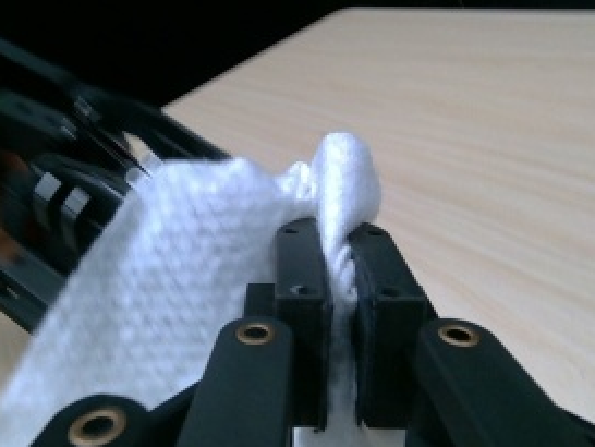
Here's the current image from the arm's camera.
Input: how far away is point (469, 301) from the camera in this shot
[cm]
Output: Maybe 21.6 cm.
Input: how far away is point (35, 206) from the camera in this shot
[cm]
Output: 13.5 cm.
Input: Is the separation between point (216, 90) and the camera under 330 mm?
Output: Nope.
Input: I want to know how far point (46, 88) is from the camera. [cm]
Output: The camera is 15.9 cm from point (46, 88).
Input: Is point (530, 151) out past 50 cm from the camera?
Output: Nope.
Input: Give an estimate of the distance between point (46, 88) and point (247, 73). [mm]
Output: That's roughly 397 mm.
